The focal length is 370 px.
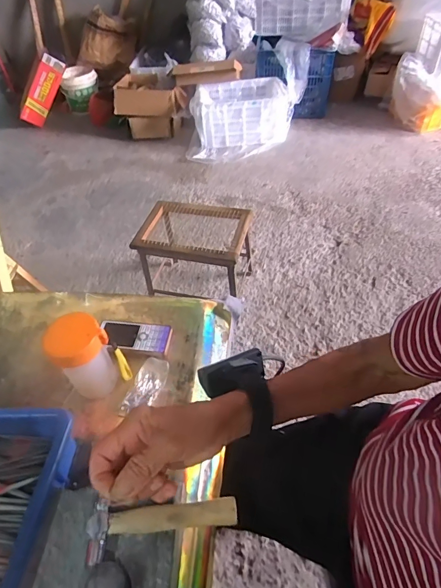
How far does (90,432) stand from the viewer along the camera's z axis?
538mm

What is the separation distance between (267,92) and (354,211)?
3.704ft

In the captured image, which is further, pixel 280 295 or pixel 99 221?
pixel 99 221

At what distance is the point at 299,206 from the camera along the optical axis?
1.719m

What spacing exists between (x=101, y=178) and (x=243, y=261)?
42.06 inches

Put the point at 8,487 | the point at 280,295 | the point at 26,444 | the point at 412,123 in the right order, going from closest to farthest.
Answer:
the point at 8,487, the point at 26,444, the point at 280,295, the point at 412,123

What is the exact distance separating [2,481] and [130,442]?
0.256 metres

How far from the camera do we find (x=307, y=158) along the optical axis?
1.988m

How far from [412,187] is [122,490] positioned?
1.848 m

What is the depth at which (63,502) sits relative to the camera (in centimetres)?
43.2

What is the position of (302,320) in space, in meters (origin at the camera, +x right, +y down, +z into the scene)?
(0.283, 0.087, 1.285)

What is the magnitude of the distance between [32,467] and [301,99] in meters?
2.326

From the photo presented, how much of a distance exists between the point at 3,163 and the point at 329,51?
199.1 centimetres

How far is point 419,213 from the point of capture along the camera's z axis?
1584 mm

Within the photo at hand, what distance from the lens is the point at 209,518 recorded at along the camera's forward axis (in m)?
0.394

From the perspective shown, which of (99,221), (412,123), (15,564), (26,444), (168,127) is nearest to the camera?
(15,564)

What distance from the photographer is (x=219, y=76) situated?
206.9 cm

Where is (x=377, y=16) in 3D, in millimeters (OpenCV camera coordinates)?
(896, -1590, 2010)

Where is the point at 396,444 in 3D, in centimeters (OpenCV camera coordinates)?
(15.9, 13.5, 34.1)

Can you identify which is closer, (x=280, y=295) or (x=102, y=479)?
(x=102, y=479)

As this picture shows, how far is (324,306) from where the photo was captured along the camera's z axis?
1.313 metres

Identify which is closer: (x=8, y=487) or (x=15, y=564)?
(x=15, y=564)

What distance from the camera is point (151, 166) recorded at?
6.721 ft
